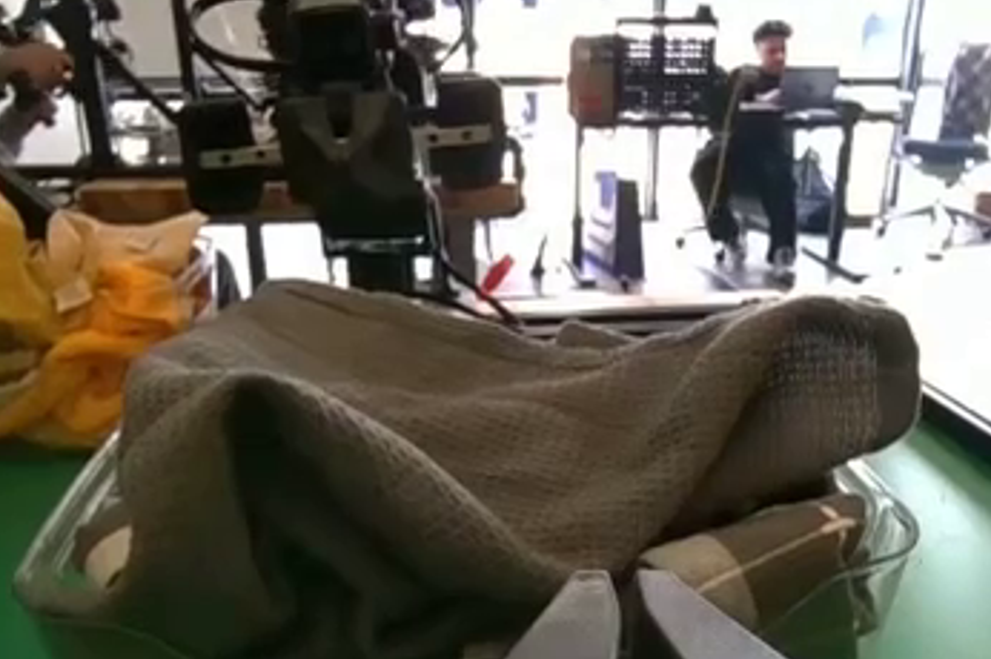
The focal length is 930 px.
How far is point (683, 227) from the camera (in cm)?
448.5
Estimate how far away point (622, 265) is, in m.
4.336
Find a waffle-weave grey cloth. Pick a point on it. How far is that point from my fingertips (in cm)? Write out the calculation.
Where the fingertips would meet: pixel (645, 627), depth: about 10.9 cm
Waffle-weave grey cloth: pixel (399, 462), depth: about 22.3 cm
Forward = object depth - fingertip depth = 22.3 - 10.9 = 11.4 cm
Right of the fingertips: about -4.8 cm
Down from the fingertips: about -2.0 cm
Total distance = sqrt(forward^2 + right^2 + down^2) = sqrt(11.4^2 + (-4.8)^2 + (-2.0)^2) = 12.5 cm
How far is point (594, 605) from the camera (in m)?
0.094
